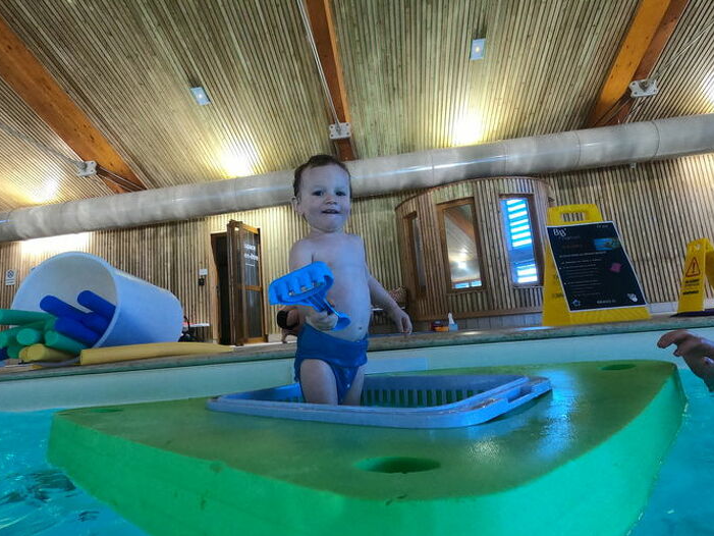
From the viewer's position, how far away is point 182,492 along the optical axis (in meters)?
0.72

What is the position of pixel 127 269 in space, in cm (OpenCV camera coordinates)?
(-490, 3, 1012)

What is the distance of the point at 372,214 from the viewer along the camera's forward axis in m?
9.42

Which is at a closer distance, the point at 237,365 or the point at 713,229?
the point at 237,365

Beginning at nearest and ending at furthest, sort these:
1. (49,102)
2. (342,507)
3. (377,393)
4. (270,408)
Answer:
(342,507) < (270,408) < (377,393) < (49,102)

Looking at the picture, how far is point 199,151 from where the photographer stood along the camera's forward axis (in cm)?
875

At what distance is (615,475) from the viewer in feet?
2.26

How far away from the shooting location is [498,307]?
759 cm

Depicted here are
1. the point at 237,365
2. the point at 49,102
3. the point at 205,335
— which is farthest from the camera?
the point at 205,335

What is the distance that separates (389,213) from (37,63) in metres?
6.33

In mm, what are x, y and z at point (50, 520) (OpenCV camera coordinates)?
(-672, 552, 1036)

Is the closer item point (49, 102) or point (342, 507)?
point (342, 507)

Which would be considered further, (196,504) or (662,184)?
(662,184)

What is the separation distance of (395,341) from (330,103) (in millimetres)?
5545

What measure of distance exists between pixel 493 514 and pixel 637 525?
496 mm

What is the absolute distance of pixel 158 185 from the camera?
9514 mm

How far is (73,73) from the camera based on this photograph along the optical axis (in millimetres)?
7397

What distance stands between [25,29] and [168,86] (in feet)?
6.78

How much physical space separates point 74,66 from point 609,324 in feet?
26.5

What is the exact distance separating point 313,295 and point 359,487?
672 mm

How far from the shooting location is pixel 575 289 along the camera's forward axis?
12.7ft

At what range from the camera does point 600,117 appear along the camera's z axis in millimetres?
8288

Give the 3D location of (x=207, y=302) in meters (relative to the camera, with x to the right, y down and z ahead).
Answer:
(-3.01, 0.68, 9.56)
